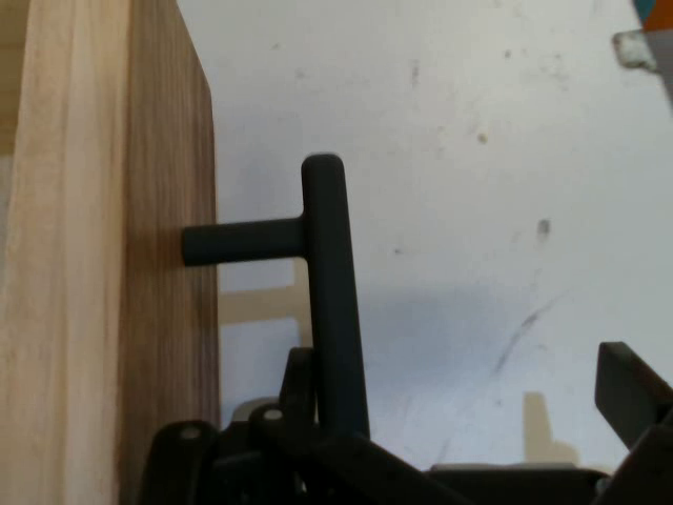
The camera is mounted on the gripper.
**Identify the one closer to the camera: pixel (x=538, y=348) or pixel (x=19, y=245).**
Looks like pixel (x=19, y=245).

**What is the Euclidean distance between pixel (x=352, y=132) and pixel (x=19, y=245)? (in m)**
About 0.178 metres apart.

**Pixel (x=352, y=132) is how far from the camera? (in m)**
Approximately 0.294 metres.

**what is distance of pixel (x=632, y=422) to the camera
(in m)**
0.149 metres, roughly.

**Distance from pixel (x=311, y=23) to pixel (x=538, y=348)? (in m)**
Looks like 0.188 metres.

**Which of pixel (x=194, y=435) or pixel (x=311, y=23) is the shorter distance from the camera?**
The nearer one is pixel (x=194, y=435).

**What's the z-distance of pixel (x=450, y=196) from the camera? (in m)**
Looks like 0.279 metres.

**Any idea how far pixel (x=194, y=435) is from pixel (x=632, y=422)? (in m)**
They're about 0.100 metres apart.

